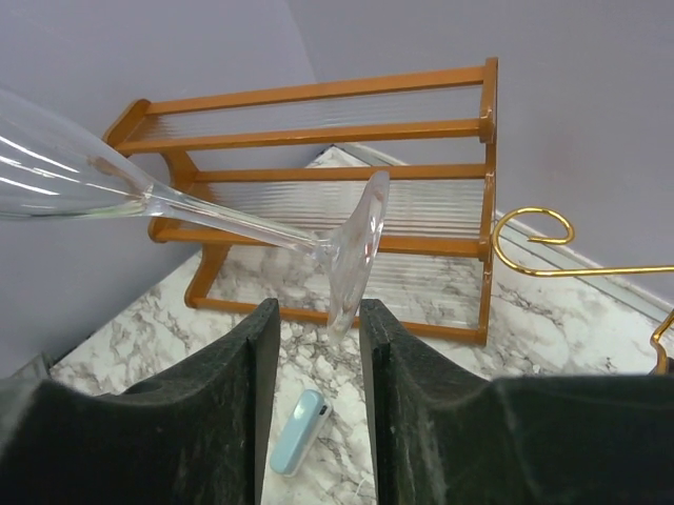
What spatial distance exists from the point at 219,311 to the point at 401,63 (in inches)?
19.76

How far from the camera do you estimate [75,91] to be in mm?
605

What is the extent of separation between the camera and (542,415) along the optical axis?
0.03 m

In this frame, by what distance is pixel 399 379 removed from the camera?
8.0 cm

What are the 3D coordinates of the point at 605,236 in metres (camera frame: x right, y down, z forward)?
(0.352, -0.024, 0.543)

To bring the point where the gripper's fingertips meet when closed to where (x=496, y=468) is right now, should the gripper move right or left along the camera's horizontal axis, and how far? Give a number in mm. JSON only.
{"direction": "right", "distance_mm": 20}

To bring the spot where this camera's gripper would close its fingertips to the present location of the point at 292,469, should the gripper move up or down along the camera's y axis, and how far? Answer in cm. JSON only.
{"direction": "down", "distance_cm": 24.5}

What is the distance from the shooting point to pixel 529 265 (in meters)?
0.61

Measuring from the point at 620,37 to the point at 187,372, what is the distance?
46.9cm

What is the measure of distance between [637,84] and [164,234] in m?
0.61

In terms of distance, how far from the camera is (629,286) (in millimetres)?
550

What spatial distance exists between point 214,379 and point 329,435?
1.663 feet

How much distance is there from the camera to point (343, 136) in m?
0.43

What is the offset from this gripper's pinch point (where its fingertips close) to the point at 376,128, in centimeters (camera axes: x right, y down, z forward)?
(4.5, -14.5, 26.8)

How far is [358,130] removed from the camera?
0.42 metres

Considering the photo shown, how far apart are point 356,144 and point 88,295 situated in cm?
60.6

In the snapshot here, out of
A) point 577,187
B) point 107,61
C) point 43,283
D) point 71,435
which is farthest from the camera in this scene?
point 43,283

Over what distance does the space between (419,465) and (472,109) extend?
0.45 metres

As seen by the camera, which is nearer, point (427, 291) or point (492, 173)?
point (492, 173)

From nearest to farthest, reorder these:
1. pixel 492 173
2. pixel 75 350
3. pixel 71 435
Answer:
1. pixel 71 435
2. pixel 492 173
3. pixel 75 350

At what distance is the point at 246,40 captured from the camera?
28.70 inches

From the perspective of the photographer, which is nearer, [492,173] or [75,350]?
[492,173]

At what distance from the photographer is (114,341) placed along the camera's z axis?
745 millimetres

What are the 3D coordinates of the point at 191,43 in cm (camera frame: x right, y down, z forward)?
(-24.3, -34.7, 67.5)

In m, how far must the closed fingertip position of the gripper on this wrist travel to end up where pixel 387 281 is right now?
0.52

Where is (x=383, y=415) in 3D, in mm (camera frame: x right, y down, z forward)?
(9, 31, 79)

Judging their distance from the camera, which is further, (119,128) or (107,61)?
(107,61)
